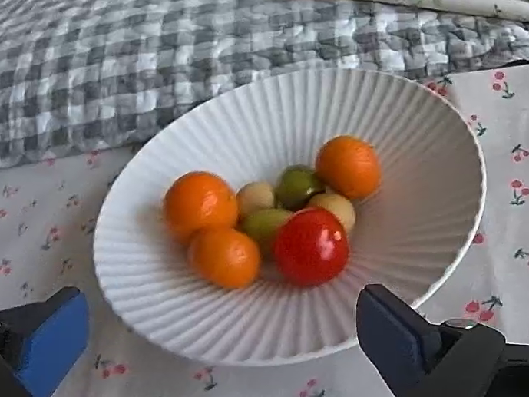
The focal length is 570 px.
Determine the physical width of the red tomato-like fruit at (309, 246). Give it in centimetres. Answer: 3.7 centimetres
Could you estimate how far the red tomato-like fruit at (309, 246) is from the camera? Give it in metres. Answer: 0.271 metres
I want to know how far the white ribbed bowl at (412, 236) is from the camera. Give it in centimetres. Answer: 27.0 centimetres
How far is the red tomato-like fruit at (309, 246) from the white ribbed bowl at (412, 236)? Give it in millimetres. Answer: 52 millimetres
